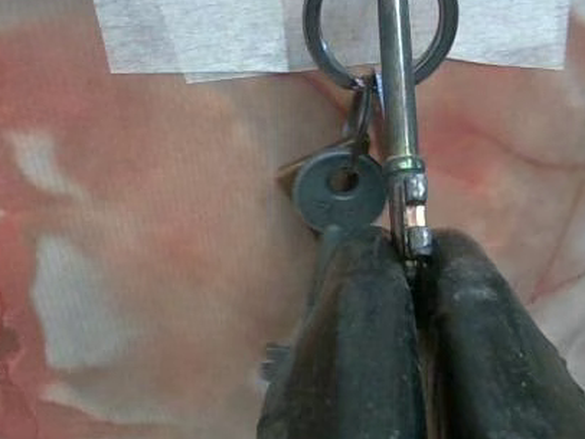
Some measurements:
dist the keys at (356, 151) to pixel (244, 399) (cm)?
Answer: 8.2 cm
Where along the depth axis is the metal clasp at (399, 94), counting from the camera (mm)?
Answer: 101 mm
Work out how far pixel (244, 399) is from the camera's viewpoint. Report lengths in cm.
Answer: 16.3 cm
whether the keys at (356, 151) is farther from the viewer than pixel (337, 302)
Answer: yep
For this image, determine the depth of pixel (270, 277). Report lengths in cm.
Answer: 14.6 cm
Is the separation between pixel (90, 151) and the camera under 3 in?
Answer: nope
